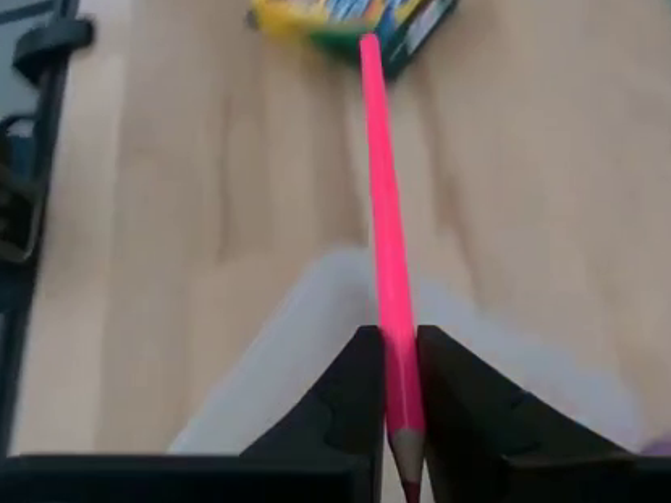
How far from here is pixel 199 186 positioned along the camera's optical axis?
290mm

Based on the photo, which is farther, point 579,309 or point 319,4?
point 319,4

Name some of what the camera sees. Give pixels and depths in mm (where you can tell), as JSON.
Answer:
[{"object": "crayon box", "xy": [351, 0], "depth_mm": 287}, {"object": "pen", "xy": [384, 224]}]

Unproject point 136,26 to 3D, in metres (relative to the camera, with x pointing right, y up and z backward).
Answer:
(-0.136, 0.154, -0.359)

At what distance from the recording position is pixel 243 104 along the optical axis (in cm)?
30.9

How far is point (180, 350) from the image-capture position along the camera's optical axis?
252 millimetres

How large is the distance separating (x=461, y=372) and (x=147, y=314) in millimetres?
216

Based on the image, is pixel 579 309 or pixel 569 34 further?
pixel 569 34

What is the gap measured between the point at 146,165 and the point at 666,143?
0.27 m

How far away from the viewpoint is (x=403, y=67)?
0.957 ft

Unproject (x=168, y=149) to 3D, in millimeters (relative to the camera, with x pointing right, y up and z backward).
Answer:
(-97, 59, -307)

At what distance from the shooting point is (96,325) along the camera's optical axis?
268mm

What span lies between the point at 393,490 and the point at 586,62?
23.1cm

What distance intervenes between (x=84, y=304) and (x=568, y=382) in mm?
236

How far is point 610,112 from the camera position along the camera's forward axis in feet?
0.84

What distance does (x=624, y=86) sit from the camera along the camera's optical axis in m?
0.26

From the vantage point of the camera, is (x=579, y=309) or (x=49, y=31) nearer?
(x=579, y=309)

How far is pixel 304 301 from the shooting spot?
0.814 ft
